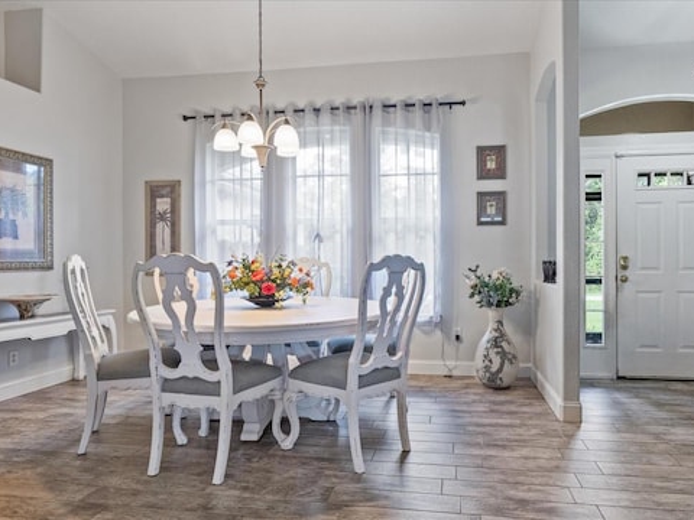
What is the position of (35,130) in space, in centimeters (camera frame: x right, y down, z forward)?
(-246, -103, 423)

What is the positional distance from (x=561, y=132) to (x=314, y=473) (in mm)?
2493

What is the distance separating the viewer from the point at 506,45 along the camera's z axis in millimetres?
4189

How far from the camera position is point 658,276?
13.3ft

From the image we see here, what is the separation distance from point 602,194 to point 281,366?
3088 mm

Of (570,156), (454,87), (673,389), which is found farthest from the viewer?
(454,87)

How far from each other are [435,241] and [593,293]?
4.71 feet

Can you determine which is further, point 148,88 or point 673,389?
point 148,88

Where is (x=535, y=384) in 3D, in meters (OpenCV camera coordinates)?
(1.51, 1.00, 3.91)

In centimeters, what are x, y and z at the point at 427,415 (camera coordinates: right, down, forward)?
(53, 101, 323)

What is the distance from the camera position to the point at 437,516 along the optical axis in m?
1.97

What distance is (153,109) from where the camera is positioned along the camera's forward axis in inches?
200

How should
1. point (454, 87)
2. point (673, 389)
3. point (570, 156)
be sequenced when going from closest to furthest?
point (570, 156) → point (673, 389) → point (454, 87)

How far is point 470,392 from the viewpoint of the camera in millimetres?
3775

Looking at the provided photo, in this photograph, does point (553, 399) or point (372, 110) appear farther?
point (372, 110)

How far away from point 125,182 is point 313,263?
2.38 m

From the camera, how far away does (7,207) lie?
3.99 meters

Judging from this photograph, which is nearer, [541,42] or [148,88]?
[541,42]

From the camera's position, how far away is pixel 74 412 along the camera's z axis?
355cm

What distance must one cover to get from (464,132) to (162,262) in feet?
9.88

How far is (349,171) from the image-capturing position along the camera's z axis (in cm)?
451

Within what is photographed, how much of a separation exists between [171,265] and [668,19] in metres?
3.95

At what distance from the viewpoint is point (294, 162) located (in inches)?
182
